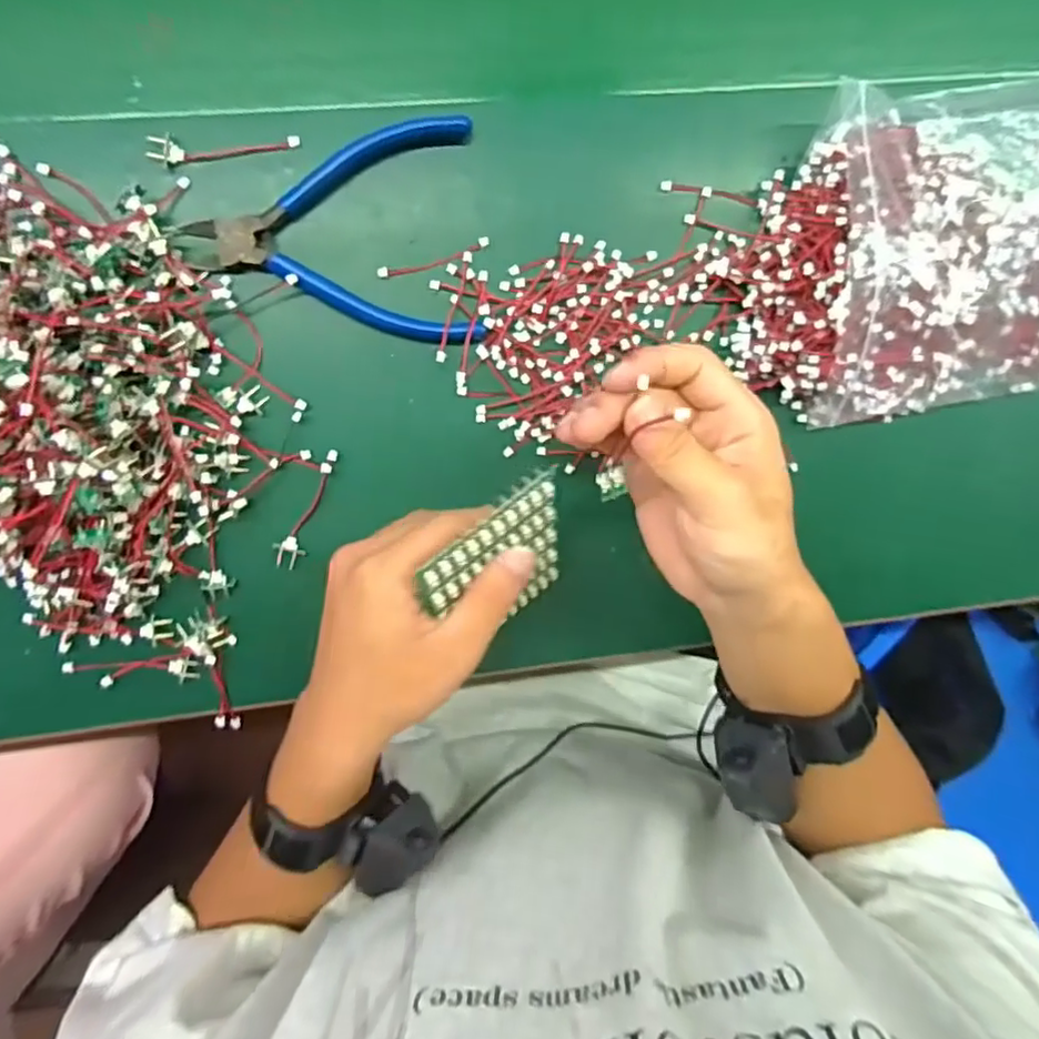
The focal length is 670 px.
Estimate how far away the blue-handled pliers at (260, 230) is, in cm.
32.3
